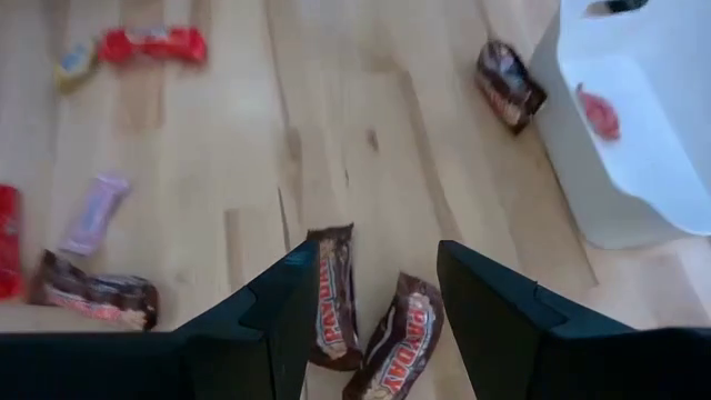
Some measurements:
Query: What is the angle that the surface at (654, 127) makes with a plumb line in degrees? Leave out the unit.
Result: 89
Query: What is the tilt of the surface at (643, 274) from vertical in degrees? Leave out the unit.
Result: 90
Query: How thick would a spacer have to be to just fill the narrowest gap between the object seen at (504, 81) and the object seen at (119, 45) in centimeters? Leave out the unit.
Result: 24
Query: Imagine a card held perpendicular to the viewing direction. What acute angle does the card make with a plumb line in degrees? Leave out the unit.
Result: 70
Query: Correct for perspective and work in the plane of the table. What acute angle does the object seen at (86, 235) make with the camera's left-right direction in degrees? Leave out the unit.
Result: 74
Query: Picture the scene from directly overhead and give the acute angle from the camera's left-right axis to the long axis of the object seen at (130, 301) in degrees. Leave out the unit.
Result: 12
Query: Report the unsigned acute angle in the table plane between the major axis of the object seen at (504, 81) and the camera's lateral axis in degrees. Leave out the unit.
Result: 77
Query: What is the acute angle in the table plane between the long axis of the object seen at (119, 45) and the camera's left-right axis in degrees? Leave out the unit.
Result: 5
